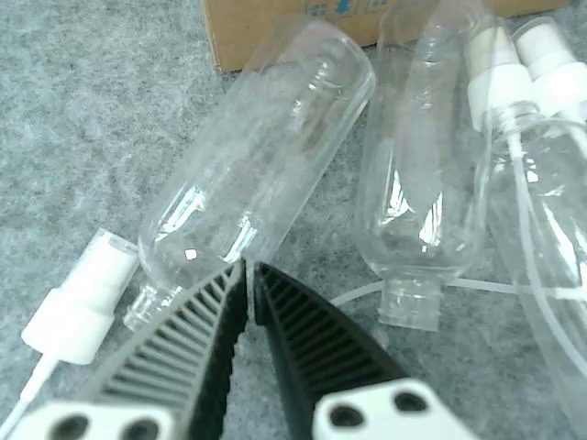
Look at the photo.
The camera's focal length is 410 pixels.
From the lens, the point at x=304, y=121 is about 6 in away.
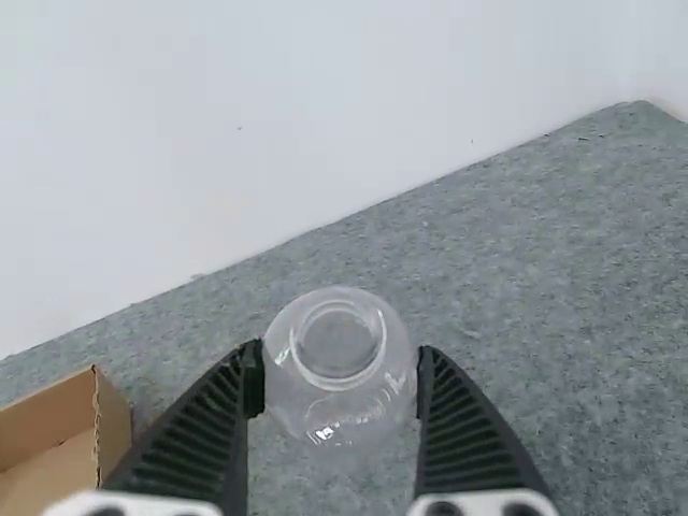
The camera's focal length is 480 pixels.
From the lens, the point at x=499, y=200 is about 20 in away.
